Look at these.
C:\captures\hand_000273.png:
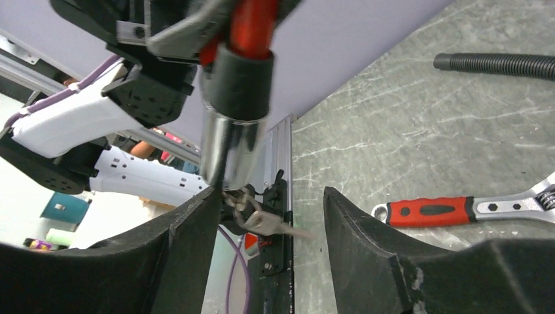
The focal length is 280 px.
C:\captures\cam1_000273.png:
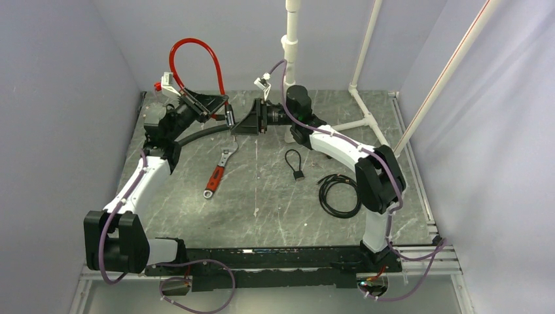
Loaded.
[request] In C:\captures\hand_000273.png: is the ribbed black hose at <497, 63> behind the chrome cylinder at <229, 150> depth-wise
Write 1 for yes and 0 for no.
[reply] 1
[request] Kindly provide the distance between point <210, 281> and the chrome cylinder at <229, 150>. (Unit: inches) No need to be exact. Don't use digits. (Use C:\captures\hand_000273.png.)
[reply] twenty-six inches
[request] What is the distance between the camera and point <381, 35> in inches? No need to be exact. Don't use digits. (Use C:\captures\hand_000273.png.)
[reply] twenty-two inches
